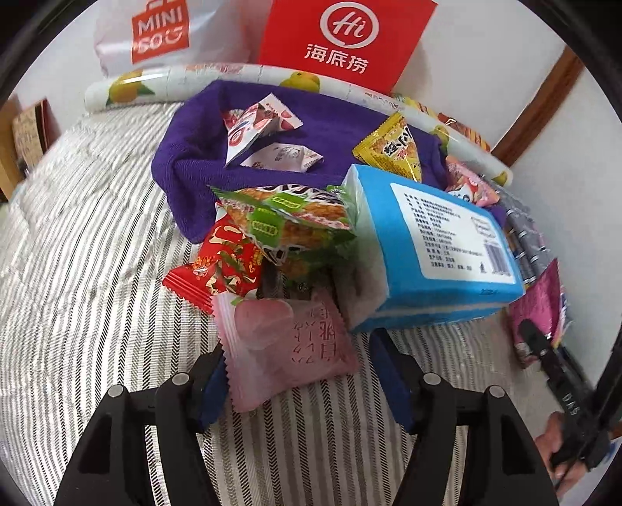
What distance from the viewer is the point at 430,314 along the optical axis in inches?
5.07

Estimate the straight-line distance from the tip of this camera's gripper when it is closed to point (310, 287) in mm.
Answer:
28

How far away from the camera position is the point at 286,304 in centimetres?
11.0

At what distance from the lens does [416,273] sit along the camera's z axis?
0.333 feet

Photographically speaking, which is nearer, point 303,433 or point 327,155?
point 303,433

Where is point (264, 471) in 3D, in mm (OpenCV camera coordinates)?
(-21, 101, 86)

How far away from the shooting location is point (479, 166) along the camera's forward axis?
367mm

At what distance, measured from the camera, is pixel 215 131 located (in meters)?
0.183

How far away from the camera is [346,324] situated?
0.135m

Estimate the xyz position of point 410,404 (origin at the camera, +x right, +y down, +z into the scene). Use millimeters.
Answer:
(34, 44, 64)

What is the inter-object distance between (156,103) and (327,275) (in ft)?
1.099

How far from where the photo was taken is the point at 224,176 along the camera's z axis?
128mm

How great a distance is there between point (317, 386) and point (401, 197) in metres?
0.115

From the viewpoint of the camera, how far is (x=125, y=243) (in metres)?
0.127

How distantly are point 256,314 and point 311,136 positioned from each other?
0.735 ft

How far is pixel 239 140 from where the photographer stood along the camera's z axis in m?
0.123

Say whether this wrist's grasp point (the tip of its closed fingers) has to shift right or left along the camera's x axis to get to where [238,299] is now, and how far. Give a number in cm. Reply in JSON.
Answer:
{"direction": "left", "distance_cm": 3.1}

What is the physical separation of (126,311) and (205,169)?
0.313 feet

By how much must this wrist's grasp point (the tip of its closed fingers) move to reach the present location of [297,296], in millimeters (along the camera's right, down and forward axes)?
(-5, -19, 11)

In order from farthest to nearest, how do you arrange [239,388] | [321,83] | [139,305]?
1. [321,83]
2. [139,305]
3. [239,388]

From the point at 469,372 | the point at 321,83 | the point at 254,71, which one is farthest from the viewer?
the point at 321,83

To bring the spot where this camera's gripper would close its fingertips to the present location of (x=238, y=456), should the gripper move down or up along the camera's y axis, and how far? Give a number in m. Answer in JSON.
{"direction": "down", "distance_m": 0.057}

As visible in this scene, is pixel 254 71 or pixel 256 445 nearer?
pixel 256 445

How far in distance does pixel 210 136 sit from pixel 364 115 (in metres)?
0.222

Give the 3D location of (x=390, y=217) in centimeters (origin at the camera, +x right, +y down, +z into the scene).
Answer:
(4.3, -2.7, 11.4)

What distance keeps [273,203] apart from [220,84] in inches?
9.35
